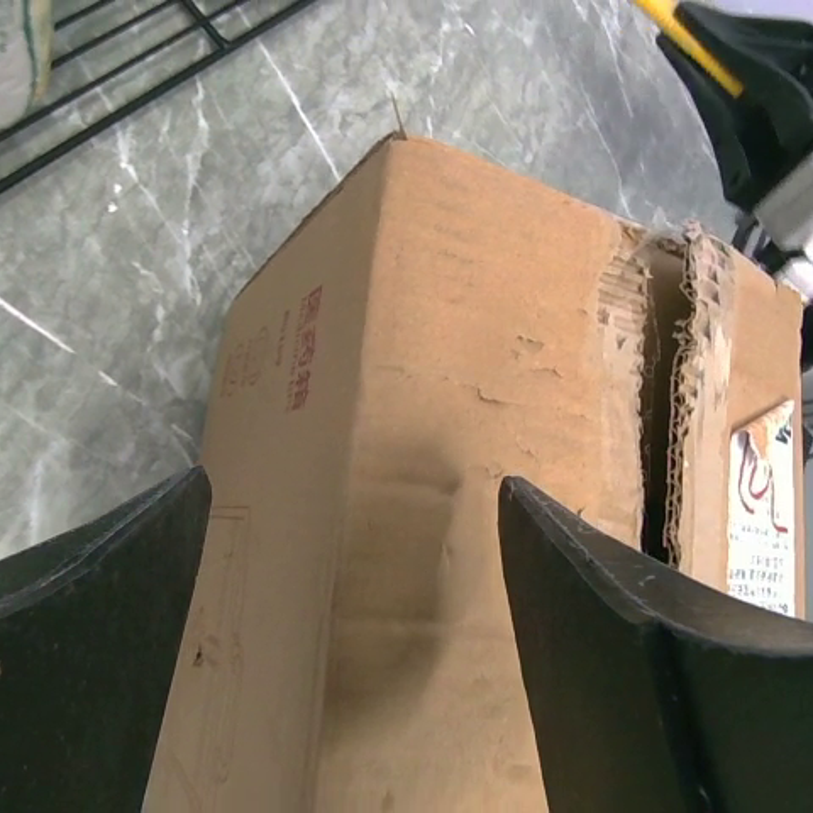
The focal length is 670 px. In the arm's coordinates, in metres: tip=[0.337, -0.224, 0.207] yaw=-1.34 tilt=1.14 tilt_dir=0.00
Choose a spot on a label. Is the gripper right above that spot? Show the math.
Label: pixel (761, 508)
Spot straight below the gripper: (323, 494)
Error right in the picture ≈ 0.149 m
Error up in the picture ≈ 0.001 m
Picture right, in the arm's axes = (cos(yaw), sin(yaw)) = (cos(-1.34), sin(-1.34)) = (0.229, -0.973)
Picture up, in the arm's axes = (-sin(yaw), cos(yaw)) = (0.973, 0.229)
Move = error right × picture right + error up × picture up = 0.149 × (0.229, -0.973) + 0.001 × (0.973, 0.229) = (0.035, -0.145) m
New position = tip + move = (0.337, -0.224) + (0.035, -0.145) = (0.372, -0.369) m
Length of the move = √(0.035² + (-0.145)²) = 0.149 m
Lined up (within 0.02 m)? 0.149 ≥ 0.02, so no
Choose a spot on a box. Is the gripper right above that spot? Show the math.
Box: pixel (481, 424)
Spot straight below the gripper: (323, 494)
Error right in the picture ≈ 0.040 m
Error up in the picture ≈ 0.019 m
Picture right, in the arm's axes = (cos(yaw), sin(yaw)) = (cos(-1.34), sin(-1.34)) = (0.229, -0.973)
Picture up, in the arm's axes = (-sin(yaw), cos(yaw)) = (0.973, 0.229)
Move = error right × picture right + error up × picture up = 0.040 × (0.229, -0.973) + 0.019 × (0.973, 0.229) = (0.028, -0.035) m
New position = tip + move = (0.337, -0.224) + (0.028, -0.035) = (0.365, -0.259) m
Length of the move = √(0.028² + (-0.035)²) = 0.045 m
Lined up (within 0.02 m)? 0.045 ≥ 0.02, so no
